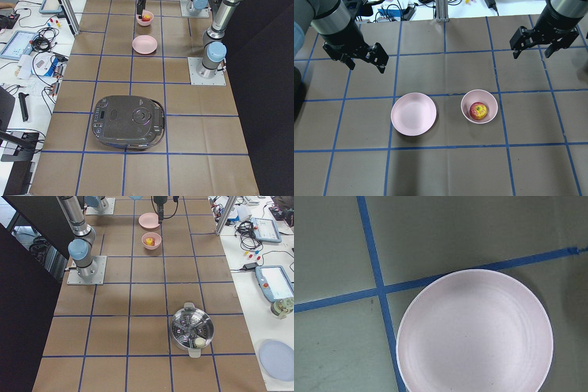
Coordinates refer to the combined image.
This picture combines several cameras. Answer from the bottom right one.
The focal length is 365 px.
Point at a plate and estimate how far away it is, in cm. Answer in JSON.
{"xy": [474, 357], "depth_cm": 48.9}
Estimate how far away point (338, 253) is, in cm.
46.9
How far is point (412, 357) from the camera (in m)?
0.483
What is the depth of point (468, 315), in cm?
48.0
